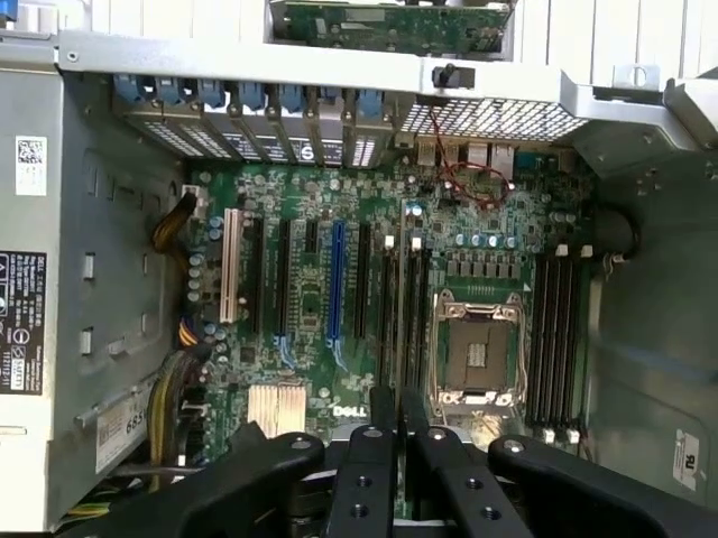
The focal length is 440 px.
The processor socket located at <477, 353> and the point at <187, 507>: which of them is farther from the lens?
It's the processor socket located at <477, 353>.
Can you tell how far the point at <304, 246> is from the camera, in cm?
It's about 34.9 centimeters away.
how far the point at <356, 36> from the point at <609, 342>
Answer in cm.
Around 30.1 centimeters, point to point.
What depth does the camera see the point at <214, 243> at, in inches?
Approximately 13.6 inches.
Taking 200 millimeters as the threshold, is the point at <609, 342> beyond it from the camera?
Yes.
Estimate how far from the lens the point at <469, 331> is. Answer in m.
Roughly 0.357 meters from the viewpoint.
